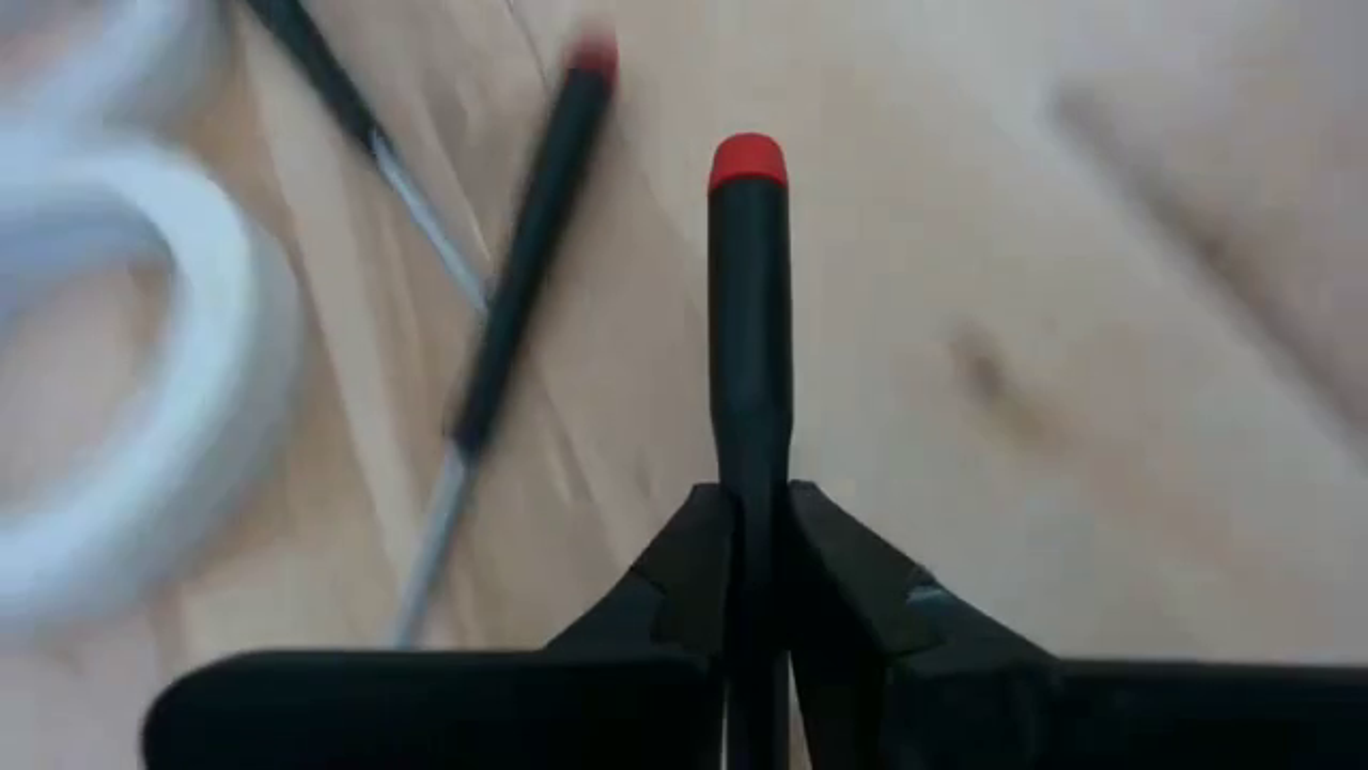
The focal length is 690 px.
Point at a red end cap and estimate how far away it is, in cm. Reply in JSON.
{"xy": [749, 157], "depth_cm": 12.0}
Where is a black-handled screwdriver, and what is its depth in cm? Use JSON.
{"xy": [591, 73], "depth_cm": 17.0}
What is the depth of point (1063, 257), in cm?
15.0
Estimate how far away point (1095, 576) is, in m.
0.126
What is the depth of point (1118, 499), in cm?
13.1
